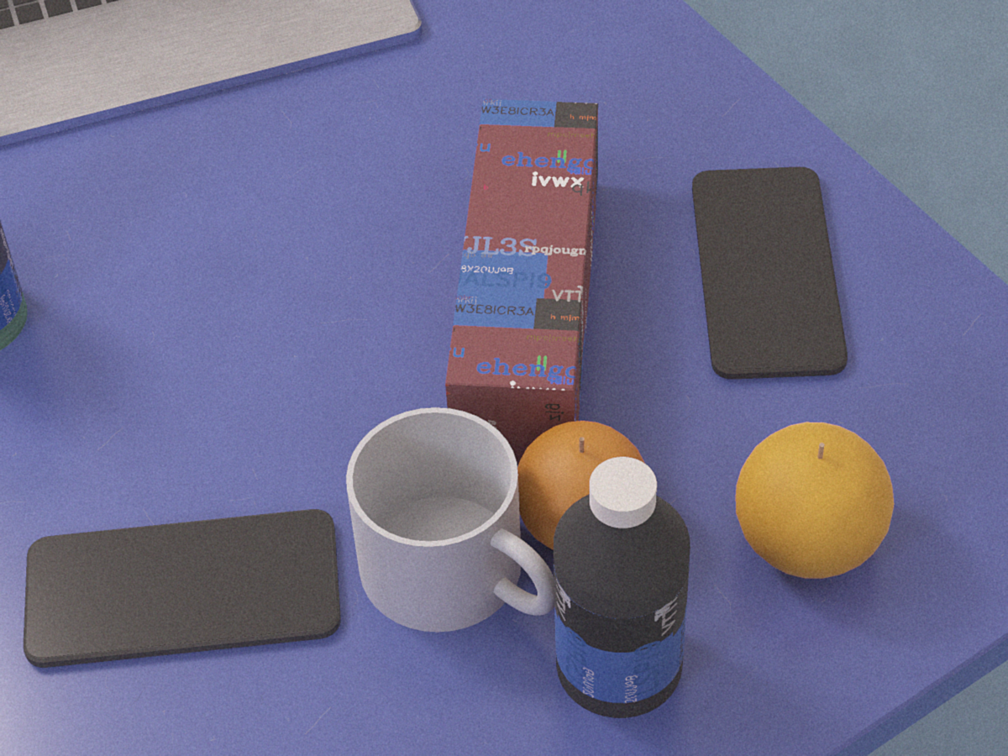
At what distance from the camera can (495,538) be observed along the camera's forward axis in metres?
1.06

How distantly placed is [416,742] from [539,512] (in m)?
0.13

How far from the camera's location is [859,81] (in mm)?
2262

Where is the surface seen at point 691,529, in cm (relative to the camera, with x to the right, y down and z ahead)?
(9.9, 8.0, 114.1)

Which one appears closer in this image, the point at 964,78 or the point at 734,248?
the point at 734,248

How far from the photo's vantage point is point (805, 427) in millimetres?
1096

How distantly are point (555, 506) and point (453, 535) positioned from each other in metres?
0.07

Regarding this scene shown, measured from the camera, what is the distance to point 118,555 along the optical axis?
113.1 cm

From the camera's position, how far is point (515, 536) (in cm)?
106.0

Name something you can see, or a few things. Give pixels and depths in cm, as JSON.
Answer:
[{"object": "box", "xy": [526, 269], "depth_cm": 116.8}, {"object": "phone", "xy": [181, 588], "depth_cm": 111.7}]

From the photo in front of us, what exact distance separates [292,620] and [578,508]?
186mm

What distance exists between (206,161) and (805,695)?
50.3cm

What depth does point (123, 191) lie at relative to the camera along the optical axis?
1.31 metres

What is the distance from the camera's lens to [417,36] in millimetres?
1379

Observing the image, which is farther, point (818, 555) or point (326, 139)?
point (326, 139)

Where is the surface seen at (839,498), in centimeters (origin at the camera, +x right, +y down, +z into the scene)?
(16.5, 5.9, 106.7)

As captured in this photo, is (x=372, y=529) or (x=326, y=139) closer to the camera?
(x=372, y=529)

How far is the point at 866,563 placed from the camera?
3.688ft
